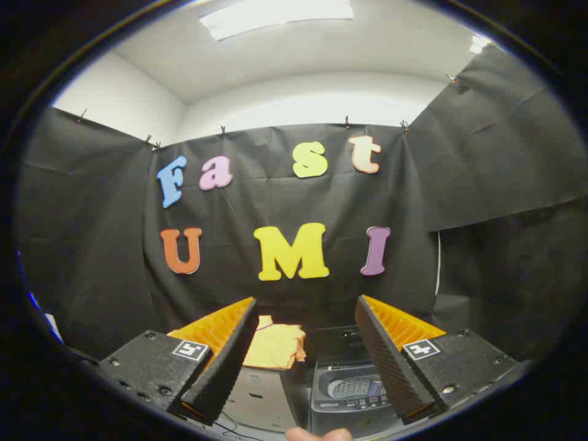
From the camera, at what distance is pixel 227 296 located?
0.982m

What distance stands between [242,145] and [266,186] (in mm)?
359

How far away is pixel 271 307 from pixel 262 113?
5.401 ft

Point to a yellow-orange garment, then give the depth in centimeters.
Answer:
(275,346), 44.9 centimeters

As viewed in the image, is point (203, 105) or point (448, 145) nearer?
point (448, 145)

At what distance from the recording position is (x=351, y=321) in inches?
34.96

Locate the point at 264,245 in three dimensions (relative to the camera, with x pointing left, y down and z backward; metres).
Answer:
(0.148, 0.146, -0.983)

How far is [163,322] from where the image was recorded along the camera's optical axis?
3.024 ft

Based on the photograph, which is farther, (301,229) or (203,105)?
(203,105)

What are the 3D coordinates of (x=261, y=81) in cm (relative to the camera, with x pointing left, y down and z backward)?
(38.4, -165.7, -152.9)

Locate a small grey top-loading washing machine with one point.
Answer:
[348,395]

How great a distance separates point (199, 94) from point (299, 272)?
2349mm

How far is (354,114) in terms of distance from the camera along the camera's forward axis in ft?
4.127

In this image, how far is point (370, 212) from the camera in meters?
0.955

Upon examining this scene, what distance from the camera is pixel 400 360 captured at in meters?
0.056

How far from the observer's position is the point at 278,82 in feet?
4.850

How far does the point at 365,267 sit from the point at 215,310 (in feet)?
2.935

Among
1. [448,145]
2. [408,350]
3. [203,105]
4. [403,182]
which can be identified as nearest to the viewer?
[408,350]

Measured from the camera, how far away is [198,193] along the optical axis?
1.064 m
